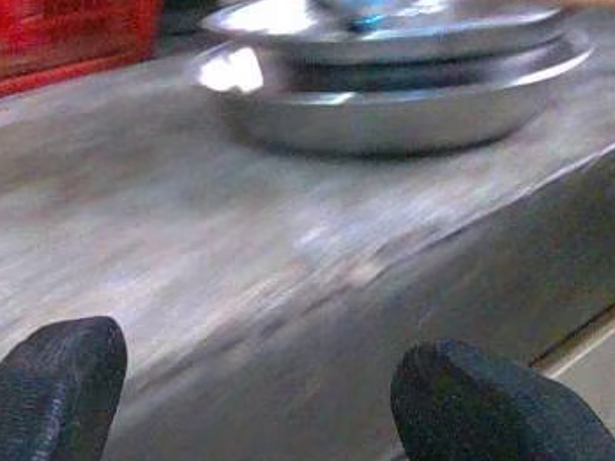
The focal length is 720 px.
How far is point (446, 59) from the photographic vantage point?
28.2 centimetres

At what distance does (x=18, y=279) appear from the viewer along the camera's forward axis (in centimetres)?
21.6

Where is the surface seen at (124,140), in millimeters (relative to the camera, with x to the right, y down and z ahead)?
(-91, -45, 355)

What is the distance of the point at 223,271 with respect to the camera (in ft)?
0.711

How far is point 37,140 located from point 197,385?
238mm

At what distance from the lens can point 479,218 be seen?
0.249 metres

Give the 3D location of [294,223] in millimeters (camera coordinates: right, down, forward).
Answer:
(-5, -2, 247)

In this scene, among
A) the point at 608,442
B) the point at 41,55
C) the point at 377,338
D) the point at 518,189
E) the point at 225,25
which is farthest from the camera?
the point at 41,55

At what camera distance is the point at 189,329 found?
18.5 centimetres

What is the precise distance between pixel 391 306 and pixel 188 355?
7.3 centimetres

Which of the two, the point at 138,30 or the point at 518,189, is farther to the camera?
the point at 138,30

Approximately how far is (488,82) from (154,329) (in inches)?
6.68

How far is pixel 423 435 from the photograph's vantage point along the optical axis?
97mm

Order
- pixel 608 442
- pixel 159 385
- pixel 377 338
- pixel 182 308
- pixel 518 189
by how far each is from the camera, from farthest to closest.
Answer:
pixel 518 189 > pixel 377 338 > pixel 182 308 > pixel 159 385 > pixel 608 442

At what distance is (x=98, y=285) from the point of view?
0.211 meters

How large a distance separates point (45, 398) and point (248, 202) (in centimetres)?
19.9

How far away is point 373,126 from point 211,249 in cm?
9.1

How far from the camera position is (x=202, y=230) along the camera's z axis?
0.808 ft

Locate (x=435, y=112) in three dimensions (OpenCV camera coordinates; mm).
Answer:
(47, -44, 282)

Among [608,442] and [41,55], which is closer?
[608,442]

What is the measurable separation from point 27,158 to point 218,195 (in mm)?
123

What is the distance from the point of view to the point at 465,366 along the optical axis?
92 millimetres

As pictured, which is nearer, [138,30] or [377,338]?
[377,338]
